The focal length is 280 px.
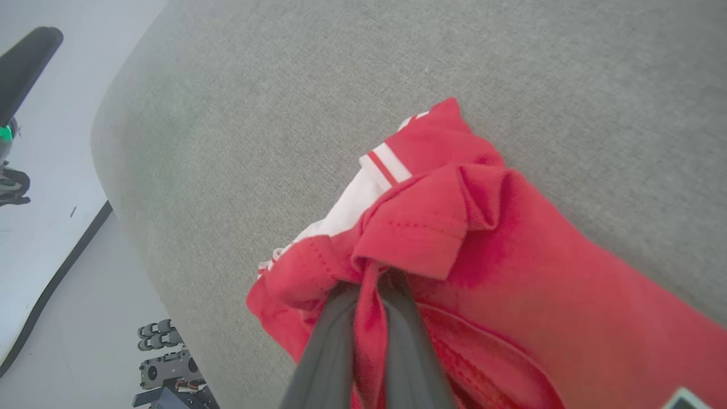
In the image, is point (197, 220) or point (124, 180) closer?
point (197, 220)

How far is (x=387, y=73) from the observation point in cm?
18.6

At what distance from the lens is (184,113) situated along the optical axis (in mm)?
254

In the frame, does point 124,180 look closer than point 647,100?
No

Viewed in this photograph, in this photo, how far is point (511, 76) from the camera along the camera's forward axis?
160 millimetres

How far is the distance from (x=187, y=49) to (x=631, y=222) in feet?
1.241

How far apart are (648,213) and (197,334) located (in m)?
0.288

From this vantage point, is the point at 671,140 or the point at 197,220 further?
the point at 197,220

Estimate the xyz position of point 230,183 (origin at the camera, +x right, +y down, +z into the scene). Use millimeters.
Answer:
(-104, -17, 217)

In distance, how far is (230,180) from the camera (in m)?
0.217

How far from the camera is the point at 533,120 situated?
15.0cm

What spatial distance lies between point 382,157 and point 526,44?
0.117 metres

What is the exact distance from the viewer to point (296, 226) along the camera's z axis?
18.6 cm

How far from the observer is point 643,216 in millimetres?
125

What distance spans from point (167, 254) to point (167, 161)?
0.282ft

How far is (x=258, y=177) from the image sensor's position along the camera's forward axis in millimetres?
206

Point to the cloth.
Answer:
(511, 255)

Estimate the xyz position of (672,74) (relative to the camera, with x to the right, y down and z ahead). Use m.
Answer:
(0.160, -0.069, 0.136)
